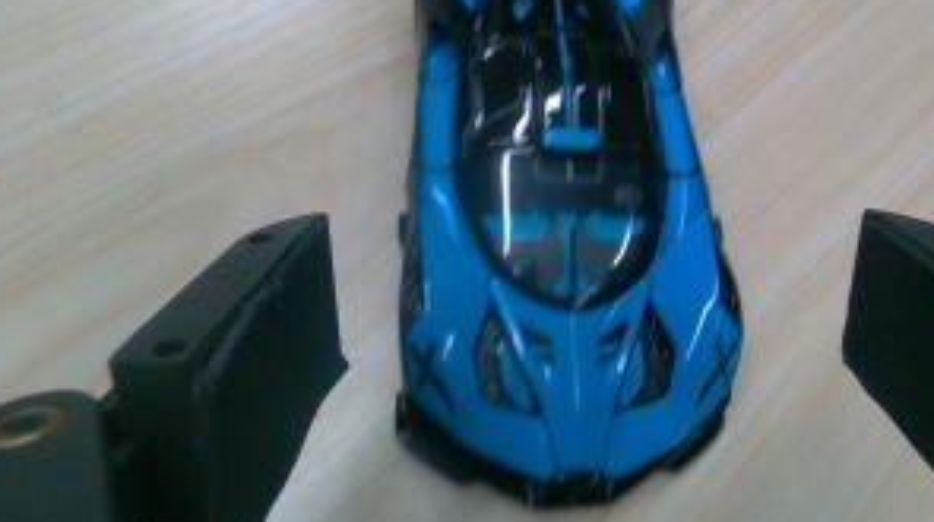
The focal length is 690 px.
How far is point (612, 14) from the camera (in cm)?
16.3
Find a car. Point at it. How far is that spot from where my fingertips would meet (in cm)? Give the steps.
Where the fingertips would meet: at (584, 254), depth: about 11.4 cm
Car: at (574, 330), depth: about 13.0 cm
Ahead = object depth - fingertip depth = 13.0 - 11.4 = 1.6 cm
Right of the fingertips: about 0.0 cm
Down from the fingertips: about 1.6 cm
Straight-line distance = sqrt(ahead^2 + right^2 + down^2) = sqrt(1.6^2 + 0.0^2 + 1.6^2) = 2.3 cm
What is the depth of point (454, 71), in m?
0.15
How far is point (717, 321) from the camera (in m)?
0.14
